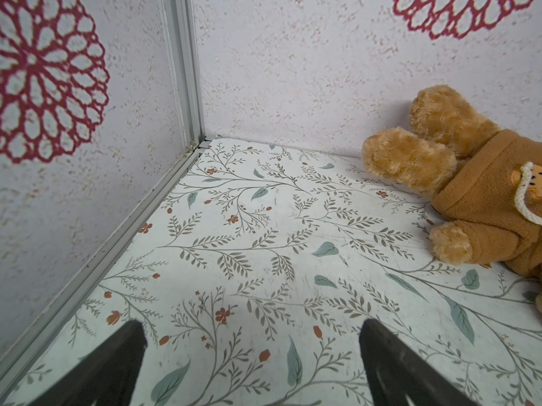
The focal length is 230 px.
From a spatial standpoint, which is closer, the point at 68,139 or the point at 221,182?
the point at 68,139

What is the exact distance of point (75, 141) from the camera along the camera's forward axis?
236mm

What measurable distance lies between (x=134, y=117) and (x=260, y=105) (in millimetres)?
217

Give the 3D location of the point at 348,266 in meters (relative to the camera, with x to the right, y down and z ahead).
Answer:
(0.082, 0.065, 0.256)

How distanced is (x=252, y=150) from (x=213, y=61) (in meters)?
0.163

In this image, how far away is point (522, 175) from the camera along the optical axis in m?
0.248

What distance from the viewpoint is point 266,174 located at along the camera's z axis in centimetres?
37.0

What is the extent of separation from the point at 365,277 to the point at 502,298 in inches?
5.03

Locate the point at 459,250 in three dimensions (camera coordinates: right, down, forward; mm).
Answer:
(194, 46, 251)

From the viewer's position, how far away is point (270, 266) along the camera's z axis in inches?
9.91

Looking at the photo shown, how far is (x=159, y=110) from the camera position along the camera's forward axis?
13.71 inches

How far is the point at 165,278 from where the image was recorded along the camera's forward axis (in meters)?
0.236

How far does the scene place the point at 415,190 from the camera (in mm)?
321

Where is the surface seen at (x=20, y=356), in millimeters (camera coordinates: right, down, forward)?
(-214, 123, 184)

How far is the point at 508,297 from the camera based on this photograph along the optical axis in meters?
0.241

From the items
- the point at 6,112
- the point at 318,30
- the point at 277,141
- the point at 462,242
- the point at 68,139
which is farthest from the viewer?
the point at 277,141

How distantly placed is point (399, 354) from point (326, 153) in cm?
41.3

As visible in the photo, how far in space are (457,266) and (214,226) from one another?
0.912ft

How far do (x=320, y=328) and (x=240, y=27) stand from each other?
0.414 metres

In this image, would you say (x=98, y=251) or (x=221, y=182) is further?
(x=221, y=182)

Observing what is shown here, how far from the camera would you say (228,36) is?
378 mm

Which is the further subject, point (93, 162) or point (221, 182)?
point (221, 182)

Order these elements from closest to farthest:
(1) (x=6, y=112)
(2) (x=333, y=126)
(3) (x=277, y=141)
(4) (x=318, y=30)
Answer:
(1) (x=6, y=112) → (4) (x=318, y=30) → (2) (x=333, y=126) → (3) (x=277, y=141)
